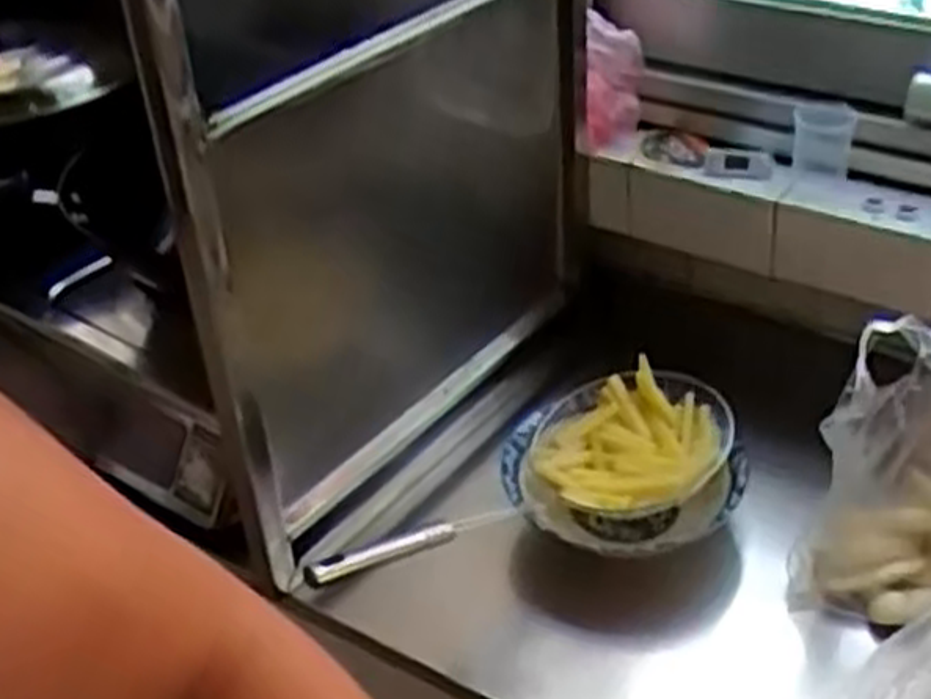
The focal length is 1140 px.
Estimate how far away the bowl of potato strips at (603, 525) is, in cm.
98.7
